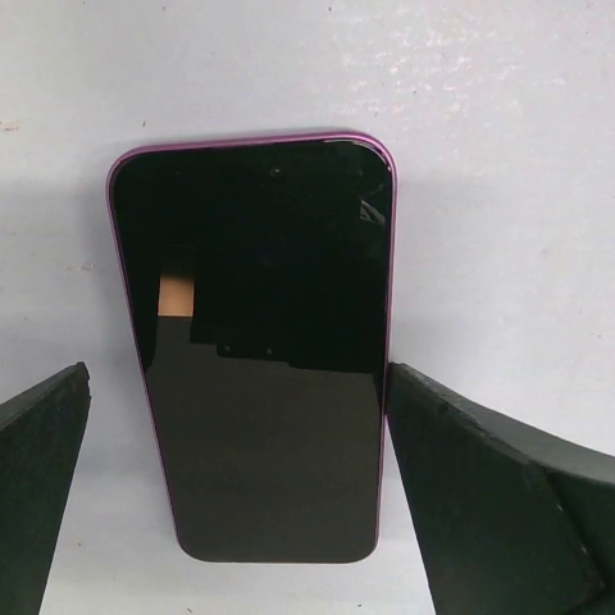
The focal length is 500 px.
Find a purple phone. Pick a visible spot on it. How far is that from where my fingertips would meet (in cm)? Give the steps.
Where the fingertips would meet: at (235, 371), depth: about 14.9 cm
Purple phone: at (255, 242), depth: about 13.0 cm
Ahead = object depth - fingertip depth = 13.0 - 14.9 = -1.9 cm
Right of the fingertips: about 0.6 cm
Down from the fingertips: about -3.5 cm
Straight-line distance = sqrt(ahead^2 + right^2 + down^2) = sqrt((-1.9)^2 + 0.6^2 + (-3.5)^2) = 4.0 cm
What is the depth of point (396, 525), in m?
0.181
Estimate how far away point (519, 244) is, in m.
0.134
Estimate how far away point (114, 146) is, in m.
0.130
